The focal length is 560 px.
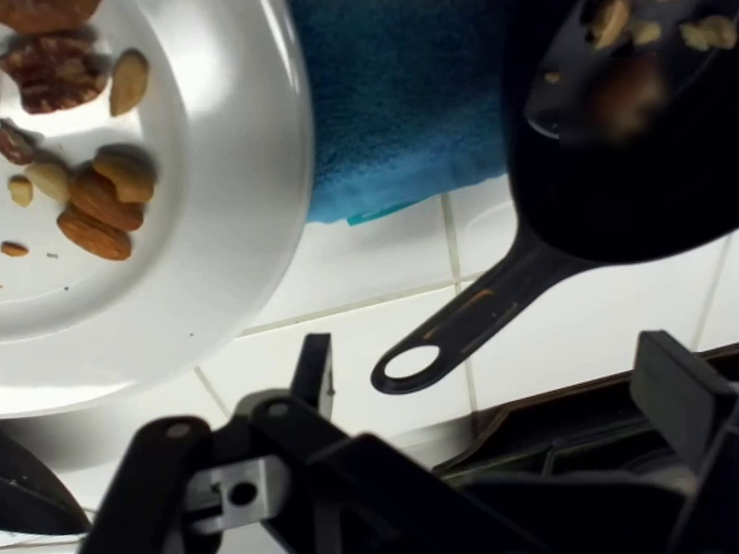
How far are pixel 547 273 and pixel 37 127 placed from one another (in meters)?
0.135

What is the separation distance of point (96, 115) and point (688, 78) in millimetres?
162

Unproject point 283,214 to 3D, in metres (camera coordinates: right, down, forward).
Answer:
(-0.024, -0.017, 0.156)

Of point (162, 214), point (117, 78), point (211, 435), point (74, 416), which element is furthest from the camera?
point (74, 416)

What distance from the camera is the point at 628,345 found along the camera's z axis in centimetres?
25.9

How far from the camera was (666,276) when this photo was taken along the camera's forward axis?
23.1 cm

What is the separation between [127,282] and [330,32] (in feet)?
0.317

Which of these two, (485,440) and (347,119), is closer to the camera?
(347,119)

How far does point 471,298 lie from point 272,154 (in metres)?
0.065

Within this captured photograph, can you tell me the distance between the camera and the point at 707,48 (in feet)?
0.511

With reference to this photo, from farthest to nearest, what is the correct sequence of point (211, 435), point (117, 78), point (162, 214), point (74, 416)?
point (74, 416), point (162, 214), point (117, 78), point (211, 435)

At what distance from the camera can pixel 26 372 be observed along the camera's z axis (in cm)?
19.2

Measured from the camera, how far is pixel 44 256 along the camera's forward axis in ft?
0.561

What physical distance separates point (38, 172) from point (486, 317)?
4.91 inches

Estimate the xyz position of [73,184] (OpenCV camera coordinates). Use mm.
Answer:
(-78, -24, 150)

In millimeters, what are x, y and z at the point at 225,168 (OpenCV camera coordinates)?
(-38, -28, 149)

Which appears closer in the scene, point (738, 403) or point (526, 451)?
point (738, 403)

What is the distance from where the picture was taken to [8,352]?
0.188 metres

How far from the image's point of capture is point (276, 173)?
148 mm

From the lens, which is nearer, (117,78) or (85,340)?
(117,78)

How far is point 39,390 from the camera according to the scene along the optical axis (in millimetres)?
196

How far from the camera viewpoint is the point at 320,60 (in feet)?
0.489
